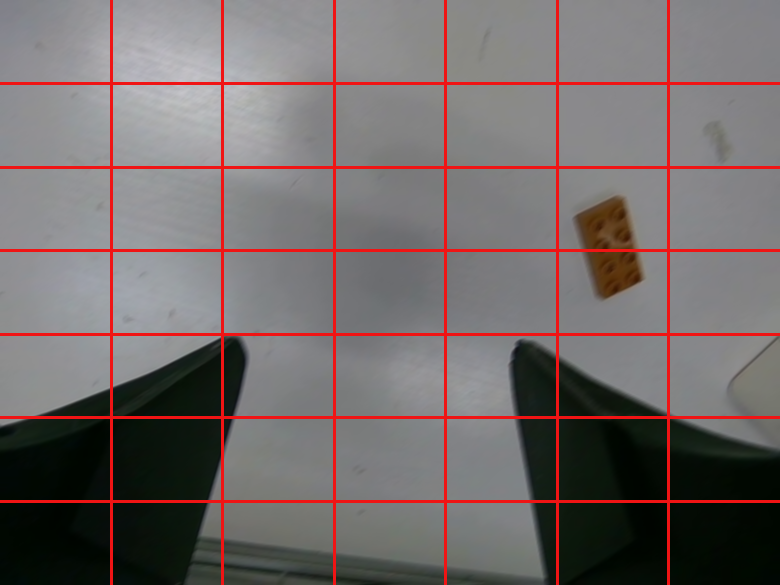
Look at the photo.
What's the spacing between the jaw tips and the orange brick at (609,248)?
Around 9.0 inches.

